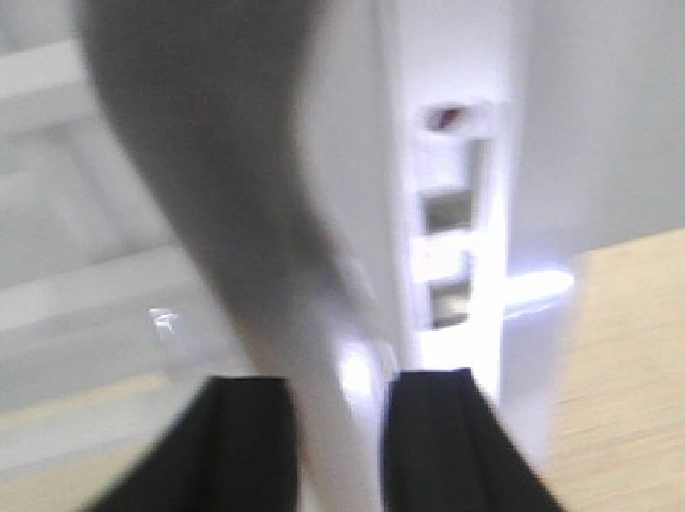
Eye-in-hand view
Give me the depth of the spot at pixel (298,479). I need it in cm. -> Looks like 10.3 centimeters.
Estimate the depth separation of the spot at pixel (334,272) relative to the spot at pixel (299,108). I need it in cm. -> 2.4 centimeters more distance.
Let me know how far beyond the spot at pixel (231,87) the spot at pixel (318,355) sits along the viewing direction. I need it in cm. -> By about 4.4 centimeters.
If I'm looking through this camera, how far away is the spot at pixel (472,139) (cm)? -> It's about 16.4 centimeters away.
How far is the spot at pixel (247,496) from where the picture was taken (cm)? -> The camera is 9.7 centimeters from the spot at pixel (247,496).
